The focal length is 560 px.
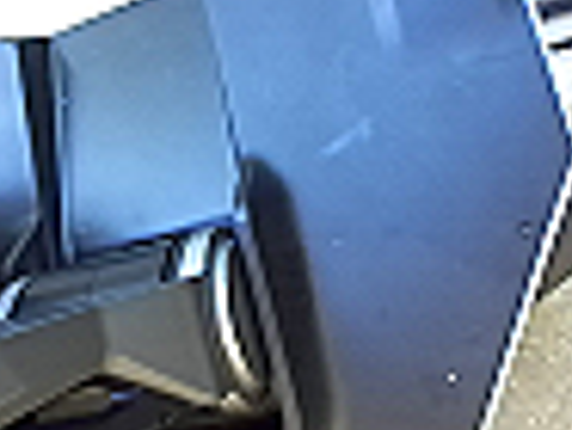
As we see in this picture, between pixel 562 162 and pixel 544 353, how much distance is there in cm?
34.0

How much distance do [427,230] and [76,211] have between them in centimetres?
32.7

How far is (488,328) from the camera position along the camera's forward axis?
14.77 inches

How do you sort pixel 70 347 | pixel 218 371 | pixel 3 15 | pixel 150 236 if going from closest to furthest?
pixel 70 347 → pixel 218 371 → pixel 150 236 → pixel 3 15

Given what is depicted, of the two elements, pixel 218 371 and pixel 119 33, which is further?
pixel 119 33

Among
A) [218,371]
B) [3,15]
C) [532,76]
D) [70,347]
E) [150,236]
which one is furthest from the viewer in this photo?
[3,15]

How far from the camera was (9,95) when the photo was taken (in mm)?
542

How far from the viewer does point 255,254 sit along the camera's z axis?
0.384m

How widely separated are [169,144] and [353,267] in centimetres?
21.1

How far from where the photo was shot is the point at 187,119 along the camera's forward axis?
499 mm

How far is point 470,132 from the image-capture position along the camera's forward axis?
396 millimetres

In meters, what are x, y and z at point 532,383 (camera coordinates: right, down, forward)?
(0.277, 0.192, 0.636)

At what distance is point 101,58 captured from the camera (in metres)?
0.552

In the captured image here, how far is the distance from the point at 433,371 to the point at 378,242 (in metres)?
0.096

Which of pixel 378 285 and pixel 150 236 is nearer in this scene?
pixel 378 285

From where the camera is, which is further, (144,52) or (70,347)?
(144,52)

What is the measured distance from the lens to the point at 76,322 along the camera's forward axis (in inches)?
9.94

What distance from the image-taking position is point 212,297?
343mm

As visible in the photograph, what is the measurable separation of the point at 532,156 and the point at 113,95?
0.377 m

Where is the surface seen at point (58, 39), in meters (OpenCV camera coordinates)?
(-0.239, -0.184, 0.573)

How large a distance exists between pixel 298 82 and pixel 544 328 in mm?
421

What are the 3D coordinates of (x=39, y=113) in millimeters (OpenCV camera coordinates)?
(-247, -102, 546)

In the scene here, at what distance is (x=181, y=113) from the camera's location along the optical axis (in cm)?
50.3
